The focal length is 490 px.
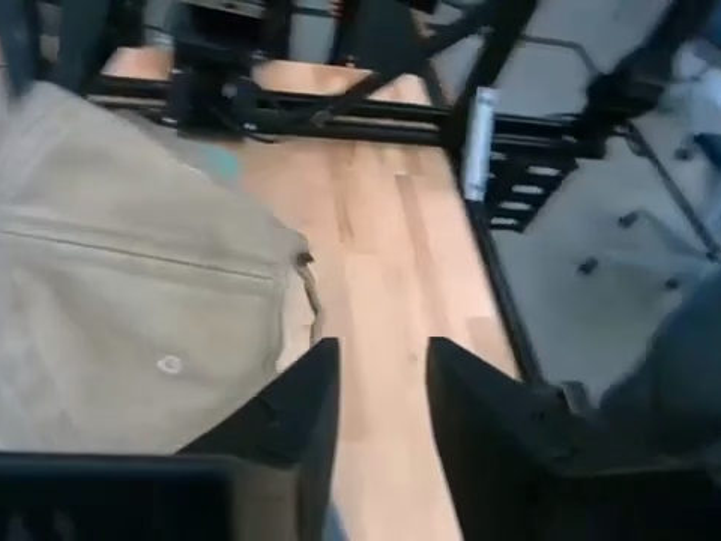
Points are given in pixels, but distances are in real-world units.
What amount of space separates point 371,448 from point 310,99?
0.498m

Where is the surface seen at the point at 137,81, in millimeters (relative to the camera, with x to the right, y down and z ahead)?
(-313, -264, 659)

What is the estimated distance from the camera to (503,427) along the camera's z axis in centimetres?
6.7

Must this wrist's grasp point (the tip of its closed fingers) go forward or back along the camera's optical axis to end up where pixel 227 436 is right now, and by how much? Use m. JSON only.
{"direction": "back", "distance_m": 0.047}

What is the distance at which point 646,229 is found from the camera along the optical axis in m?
2.200

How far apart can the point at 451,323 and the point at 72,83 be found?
1.583 ft

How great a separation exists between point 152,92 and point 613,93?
0.682 meters

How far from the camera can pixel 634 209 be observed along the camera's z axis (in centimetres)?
225.3

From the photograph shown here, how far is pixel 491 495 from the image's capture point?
70 mm

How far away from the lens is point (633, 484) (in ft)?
0.140

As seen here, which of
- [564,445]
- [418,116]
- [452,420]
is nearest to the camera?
[564,445]

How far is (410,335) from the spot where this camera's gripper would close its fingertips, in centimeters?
46.4

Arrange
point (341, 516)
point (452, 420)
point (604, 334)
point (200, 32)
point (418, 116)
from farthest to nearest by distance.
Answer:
point (604, 334) → point (418, 116) → point (200, 32) → point (341, 516) → point (452, 420)

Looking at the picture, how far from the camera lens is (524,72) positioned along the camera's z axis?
279.4 centimetres

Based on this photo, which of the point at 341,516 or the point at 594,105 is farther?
the point at 594,105

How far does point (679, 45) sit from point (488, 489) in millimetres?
900

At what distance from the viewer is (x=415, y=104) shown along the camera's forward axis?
0.793m

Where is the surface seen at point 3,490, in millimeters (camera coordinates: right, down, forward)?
(-26, 16, 33)

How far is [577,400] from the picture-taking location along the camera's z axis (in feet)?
1.760

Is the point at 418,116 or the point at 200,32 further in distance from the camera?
the point at 418,116

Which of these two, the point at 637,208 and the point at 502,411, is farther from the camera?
the point at 637,208

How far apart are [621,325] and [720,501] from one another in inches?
79.77

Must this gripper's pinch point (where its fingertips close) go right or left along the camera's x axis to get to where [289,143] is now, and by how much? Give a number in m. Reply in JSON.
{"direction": "left", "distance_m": 0.106}

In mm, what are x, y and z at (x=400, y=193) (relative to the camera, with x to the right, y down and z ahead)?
(54, -109, 695)

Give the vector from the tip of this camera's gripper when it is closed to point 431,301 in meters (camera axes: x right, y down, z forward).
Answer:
(0.084, 0.018, 0.494)

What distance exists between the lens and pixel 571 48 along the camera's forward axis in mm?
3068

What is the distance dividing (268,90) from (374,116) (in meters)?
0.166
